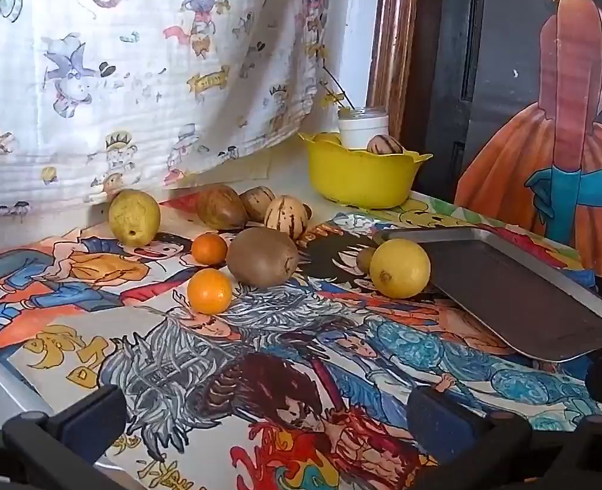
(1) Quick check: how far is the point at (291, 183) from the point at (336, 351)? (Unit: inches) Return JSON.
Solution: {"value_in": 20.2}
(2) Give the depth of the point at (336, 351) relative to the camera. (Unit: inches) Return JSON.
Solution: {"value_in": 11.3}
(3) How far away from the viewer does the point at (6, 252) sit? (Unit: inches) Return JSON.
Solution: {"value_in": 13.4}
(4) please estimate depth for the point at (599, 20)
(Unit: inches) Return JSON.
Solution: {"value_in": 29.2}
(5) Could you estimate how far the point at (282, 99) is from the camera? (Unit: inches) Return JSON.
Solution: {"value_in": 25.0}
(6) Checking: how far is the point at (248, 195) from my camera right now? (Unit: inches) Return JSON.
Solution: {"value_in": 21.8}
